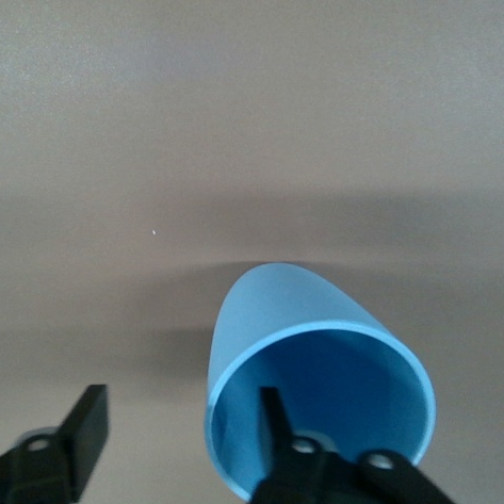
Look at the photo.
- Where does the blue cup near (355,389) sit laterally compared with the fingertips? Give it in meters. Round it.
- 0.08 meters right
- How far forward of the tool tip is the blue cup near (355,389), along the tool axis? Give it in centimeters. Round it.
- approximately 2 centimeters
